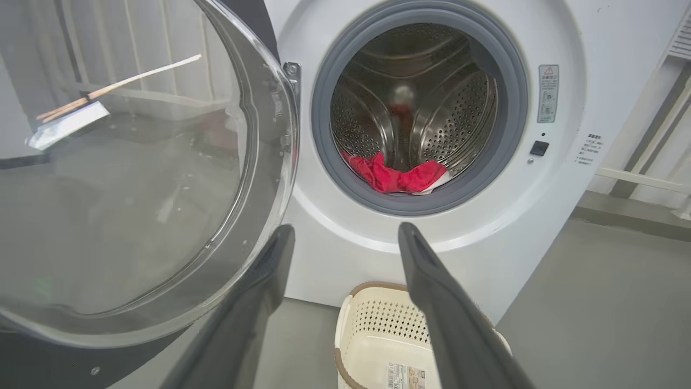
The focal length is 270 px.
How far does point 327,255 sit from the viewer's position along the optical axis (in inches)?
21.28

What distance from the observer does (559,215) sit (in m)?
0.42

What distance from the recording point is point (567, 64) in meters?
0.34

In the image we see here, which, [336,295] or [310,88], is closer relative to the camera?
[310,88]

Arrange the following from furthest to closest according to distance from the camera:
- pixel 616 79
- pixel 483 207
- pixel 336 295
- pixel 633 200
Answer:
pixel 633 200 → pixel 336 295 → pixel 483 207 → pixel 616 79

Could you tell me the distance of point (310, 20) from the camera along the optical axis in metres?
0.36

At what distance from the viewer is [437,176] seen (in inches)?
19.83

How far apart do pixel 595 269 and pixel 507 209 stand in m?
0.75

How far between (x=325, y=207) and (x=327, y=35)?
28.7cm

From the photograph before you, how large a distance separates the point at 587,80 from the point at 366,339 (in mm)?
595

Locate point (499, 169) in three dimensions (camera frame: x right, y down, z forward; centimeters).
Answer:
(25.0, -3.2, 42.2)

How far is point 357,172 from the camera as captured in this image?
54.2 cm

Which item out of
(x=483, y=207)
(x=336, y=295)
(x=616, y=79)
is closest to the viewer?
(x=616, y=79)

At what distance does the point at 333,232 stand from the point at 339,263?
0.08 m

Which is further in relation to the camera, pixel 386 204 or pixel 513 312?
pixel 513 312

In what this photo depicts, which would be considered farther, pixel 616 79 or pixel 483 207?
pixel 483 207

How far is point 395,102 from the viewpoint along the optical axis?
2.203ft

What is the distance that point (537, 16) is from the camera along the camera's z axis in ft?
1.05

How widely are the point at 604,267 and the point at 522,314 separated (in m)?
0.49

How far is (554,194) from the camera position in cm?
41.1

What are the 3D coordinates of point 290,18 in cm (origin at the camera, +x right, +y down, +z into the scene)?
(-7.5, -23.4, 35.1)

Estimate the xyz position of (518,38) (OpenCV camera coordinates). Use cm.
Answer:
(22.9, -20.1, 33.6)

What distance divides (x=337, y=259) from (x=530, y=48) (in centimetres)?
47.1
